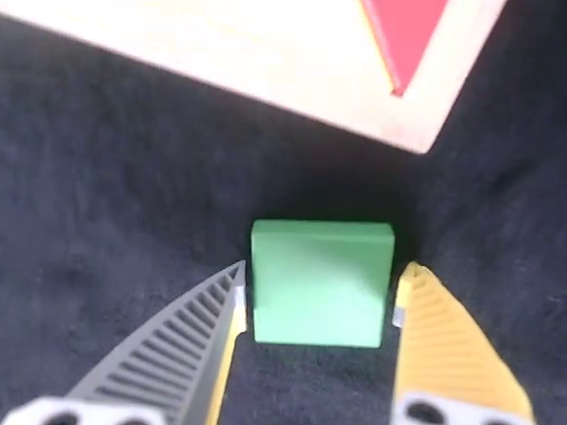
Operator: How do the point at (270, 417) and the point at (437, 269) compare, which is closer to the camera? Reply in plain English.
Robot: The point at (437, 269) is closest.
Operator: What distance is the point at (248, 323) from the camera at, in millimetres? Reply in plain English.
Robot: About 131mm.
Operator: Check whether the distance from the camera to the point at (184, 21) exceeds 200mm.
Robot: Nope
Operator: Along the viewing direction, how far away is the point at (413, 136), in millimetres? Reply in plain English.
Robot: Roughly 104mm.
Operator: How far from the camera would you say the point at (353, 54) is, in millimetres? Reply in plain English.
Robot: About 96mm from the camera.
Operator: Between the point at (248, 323) and the point at (104, 131), what's the distance, in millimetres? Reply in plain English.
Robot: approx 68mm
Operator: Tell me the distance between the point at (184, 21) and the point at (437, 269). Answer in millimetres. Reply in plain English.
Robot: Close to 89mm.
